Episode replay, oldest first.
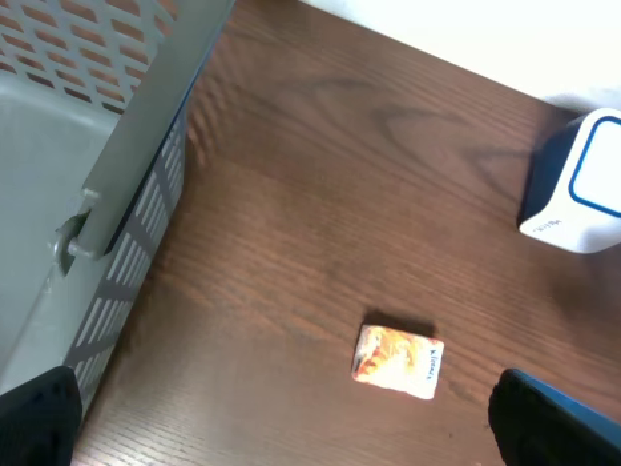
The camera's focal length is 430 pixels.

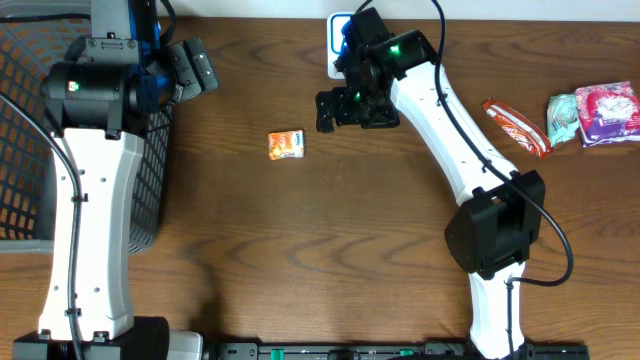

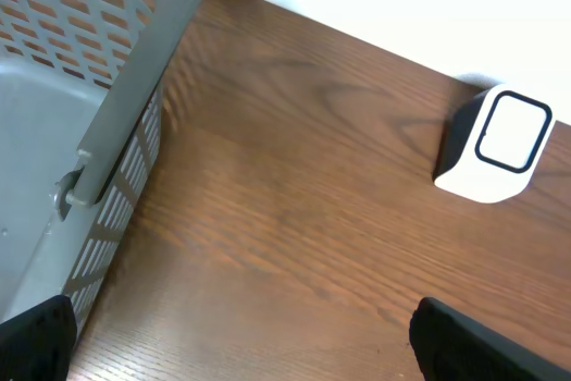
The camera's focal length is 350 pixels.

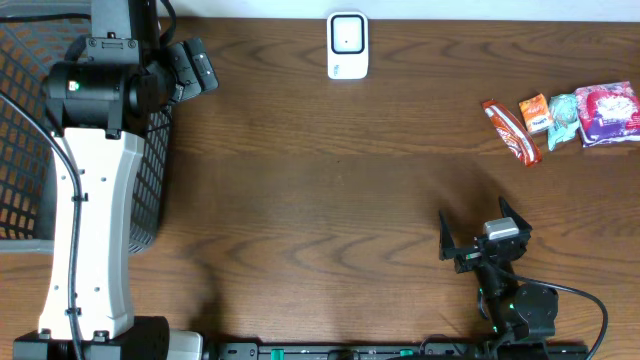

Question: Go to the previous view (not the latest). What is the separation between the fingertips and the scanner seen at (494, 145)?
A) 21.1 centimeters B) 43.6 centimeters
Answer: B

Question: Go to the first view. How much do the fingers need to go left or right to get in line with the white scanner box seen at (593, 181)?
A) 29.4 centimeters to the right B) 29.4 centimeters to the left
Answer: A

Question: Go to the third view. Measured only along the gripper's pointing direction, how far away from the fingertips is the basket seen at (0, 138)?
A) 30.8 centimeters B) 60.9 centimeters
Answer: A

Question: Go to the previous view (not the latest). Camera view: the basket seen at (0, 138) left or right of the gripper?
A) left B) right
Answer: A

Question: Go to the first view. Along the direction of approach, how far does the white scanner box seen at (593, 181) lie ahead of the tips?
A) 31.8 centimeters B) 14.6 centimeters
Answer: A

